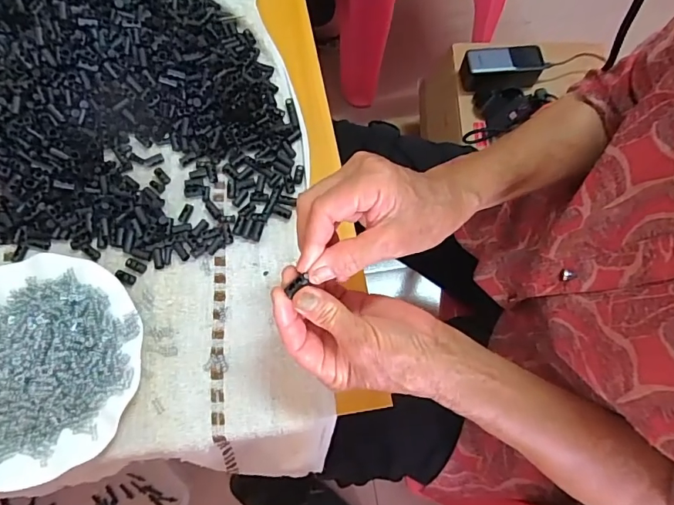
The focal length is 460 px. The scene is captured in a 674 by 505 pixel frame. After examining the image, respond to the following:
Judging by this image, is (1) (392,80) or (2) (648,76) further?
(1) (392,80)

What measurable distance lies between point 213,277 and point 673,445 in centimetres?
35.0

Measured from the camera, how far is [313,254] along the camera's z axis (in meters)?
0.313

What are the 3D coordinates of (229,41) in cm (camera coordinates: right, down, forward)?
(-12.3, -24.0, 50.6)

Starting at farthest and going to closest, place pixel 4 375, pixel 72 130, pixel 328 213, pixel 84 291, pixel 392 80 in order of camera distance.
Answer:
pixel 392 80 → pixel 72 130 → pixel 84 291 → pixel 4 375 → pixel 328 213

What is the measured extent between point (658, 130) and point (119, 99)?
1.503ft

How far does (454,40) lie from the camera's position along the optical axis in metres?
1.203

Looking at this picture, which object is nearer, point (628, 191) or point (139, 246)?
point (628, 191)

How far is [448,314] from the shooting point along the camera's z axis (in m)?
0.599

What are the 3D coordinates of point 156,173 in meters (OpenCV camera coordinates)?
(-0.184, -0.080, 0.453)

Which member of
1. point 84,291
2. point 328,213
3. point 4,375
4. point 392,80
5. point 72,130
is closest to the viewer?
point 328,213

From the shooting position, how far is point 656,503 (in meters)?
0.326

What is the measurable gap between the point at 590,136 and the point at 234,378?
1.192 feet

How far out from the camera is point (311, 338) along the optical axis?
332mm

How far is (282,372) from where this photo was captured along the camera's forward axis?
15.66 inches

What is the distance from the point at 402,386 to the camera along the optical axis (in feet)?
1.056

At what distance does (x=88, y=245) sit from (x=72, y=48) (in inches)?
7.70

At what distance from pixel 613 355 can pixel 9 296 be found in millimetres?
477

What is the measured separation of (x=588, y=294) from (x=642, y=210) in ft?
0.235

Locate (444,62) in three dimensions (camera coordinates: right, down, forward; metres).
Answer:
(0.284, -0.504, 1.216)

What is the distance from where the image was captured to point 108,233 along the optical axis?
16.82 inches

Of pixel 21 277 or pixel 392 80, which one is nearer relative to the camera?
pixel 21 277

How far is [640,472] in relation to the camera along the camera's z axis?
333 mm
